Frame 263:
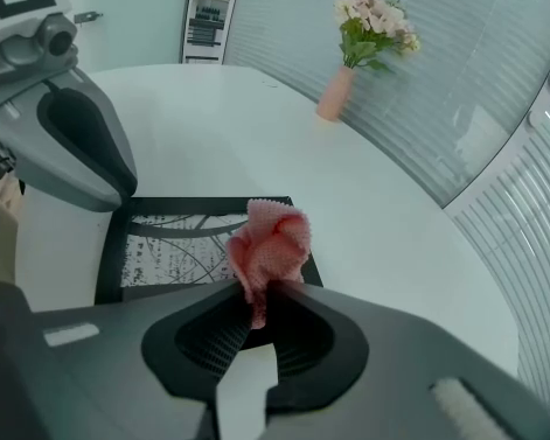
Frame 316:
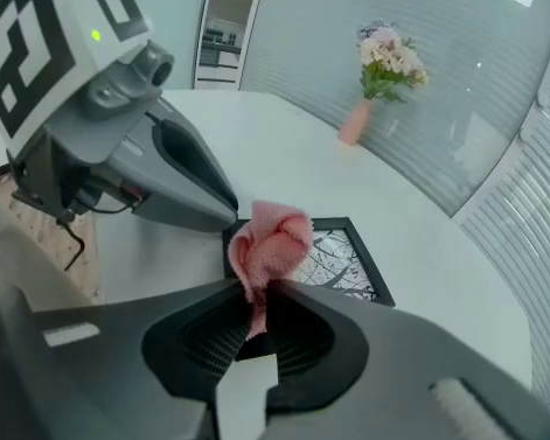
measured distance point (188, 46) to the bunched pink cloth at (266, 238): 184.8 cm
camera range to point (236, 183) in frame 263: 17.5 cm
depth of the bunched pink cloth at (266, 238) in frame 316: 11.3 cm
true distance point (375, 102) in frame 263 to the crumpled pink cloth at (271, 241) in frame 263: 44.2 cm
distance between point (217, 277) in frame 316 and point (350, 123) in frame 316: 46.2 cm
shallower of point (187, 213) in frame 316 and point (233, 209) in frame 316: point (187, 213) in frame 316
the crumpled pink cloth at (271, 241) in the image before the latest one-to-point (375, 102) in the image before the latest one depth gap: 22.6 cm
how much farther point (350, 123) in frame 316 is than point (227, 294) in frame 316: 31.0 cm
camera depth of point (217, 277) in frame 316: 14.3 cm
